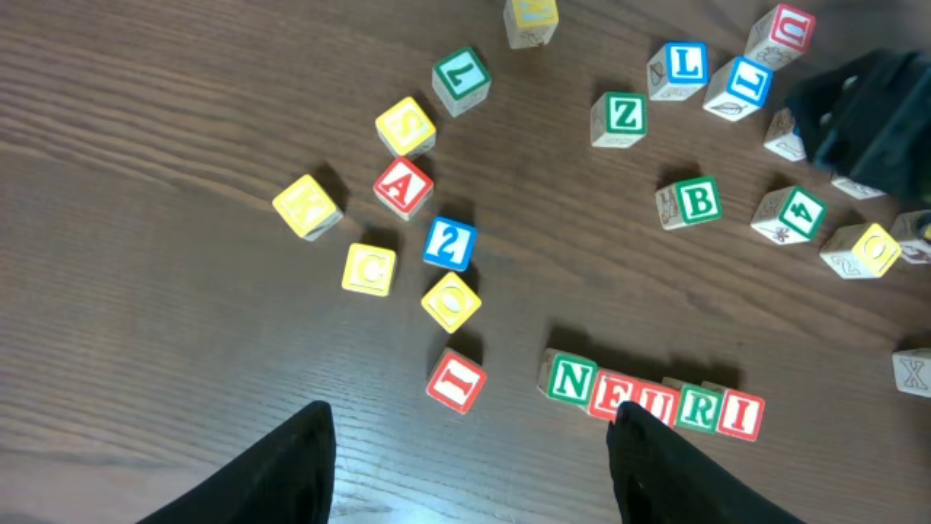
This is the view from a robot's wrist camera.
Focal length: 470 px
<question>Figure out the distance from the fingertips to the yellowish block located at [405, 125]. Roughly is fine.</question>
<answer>10 in</answer>
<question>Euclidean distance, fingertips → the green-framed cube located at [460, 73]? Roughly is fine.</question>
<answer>11 in</answer>
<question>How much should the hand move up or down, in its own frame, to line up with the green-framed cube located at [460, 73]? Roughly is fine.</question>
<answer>up by 2 in</answer>
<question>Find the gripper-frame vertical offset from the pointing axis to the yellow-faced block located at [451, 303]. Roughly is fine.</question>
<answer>down by 3 in</answer>
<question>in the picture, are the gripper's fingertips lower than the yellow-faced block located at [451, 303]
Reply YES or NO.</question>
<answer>YES</answer>
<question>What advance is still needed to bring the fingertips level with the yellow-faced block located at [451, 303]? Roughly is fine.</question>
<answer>8 in</answer>
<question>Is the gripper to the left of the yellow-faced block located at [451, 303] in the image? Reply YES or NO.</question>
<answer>NO</answer>
